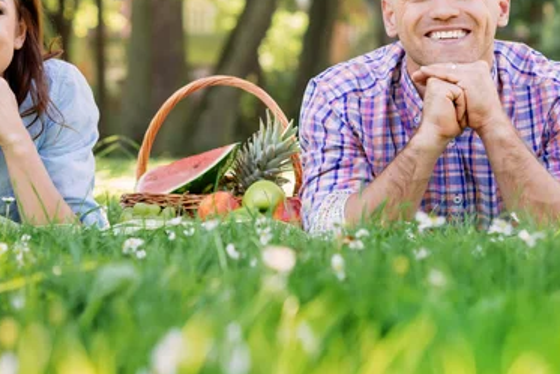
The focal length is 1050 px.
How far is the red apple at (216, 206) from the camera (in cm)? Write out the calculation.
Edge pixels: (197, 208), (240, 200)
Real span: about 22.6 cm
Span in the image = sqrt((240 - 197)^2 + (208 - 200)^2) = 44 px
Distance from the camera = focal length * real span / span in the image = 1050 * 22.6 / 44 = 539.3 cm
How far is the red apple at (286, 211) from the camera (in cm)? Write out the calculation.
Edge pixels: (292, 197), (292, 225)
Real span: about 14.3 cm
Span in the image = 225 - 197 = 28 px
Distance from the camera = focal length * real span / span in the image = 1050 * 14.3 / 28 = 536.2 cm
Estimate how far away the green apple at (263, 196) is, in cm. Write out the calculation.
Edge pixels: (242, 197), (285, 197)
Real span: about 21.7 cm
Span in the image = 285 - 242 = 43 px
Distance from the camera = focal length * real span / span in the image = 1050 * 21.7 / 43 = 529.9 cm
